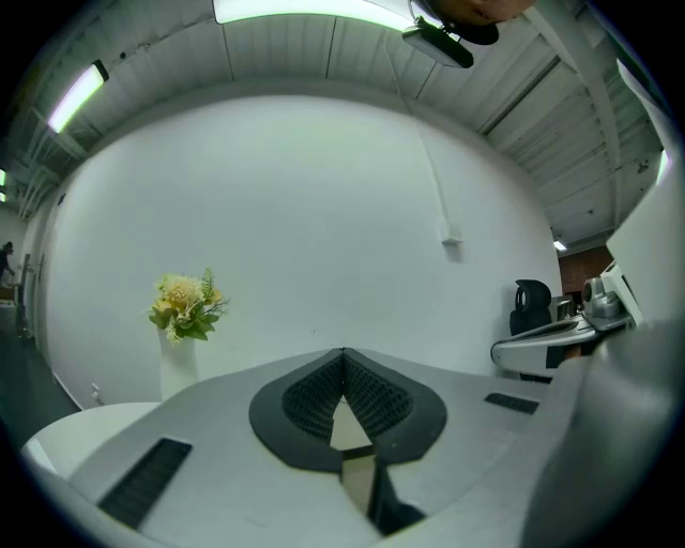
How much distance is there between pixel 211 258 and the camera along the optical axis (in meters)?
0.424

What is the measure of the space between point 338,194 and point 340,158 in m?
0.182

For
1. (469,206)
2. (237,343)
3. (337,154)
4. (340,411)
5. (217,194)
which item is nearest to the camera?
(340,411)

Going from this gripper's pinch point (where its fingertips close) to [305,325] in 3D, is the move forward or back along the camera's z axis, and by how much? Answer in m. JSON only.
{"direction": "forward", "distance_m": 0.330}

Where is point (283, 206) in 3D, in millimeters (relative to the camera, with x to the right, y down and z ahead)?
(-196, -220, 491)

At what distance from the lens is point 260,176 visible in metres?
0.497

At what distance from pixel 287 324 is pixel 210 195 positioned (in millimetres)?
538

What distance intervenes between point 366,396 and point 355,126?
37.45 inches

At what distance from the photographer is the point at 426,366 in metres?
0.476

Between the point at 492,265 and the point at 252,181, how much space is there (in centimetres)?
109.5

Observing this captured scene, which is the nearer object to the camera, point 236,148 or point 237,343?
point 237,343

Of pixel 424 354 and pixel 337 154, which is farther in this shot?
pixel 337 154

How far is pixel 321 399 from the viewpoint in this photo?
2.99 inches

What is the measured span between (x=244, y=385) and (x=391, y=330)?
478mm

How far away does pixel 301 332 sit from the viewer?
1.427 ft

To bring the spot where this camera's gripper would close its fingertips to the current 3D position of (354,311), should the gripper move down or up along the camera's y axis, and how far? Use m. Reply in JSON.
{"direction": "down", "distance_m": 0.063}

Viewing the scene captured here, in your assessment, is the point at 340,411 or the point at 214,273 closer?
the point at 340,411

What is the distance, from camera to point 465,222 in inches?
24.42

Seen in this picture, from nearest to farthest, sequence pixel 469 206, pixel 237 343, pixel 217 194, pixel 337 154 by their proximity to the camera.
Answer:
pixel 237 343, pixel 217 194, pixel 337 154, pixel 469 206

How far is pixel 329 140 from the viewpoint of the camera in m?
0.576

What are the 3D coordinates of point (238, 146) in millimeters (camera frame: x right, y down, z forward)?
(-443, -538, 506)

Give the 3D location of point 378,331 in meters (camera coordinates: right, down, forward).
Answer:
(0.109, 0.179, 0.471)

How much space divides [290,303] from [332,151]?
60.5 centimetres

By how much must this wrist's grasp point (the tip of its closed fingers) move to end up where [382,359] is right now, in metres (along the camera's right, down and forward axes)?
(0.116, 0.215, 0.348)

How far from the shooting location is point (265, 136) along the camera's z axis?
0.534 m

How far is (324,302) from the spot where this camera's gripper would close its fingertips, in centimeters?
35.7

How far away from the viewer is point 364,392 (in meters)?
0.077
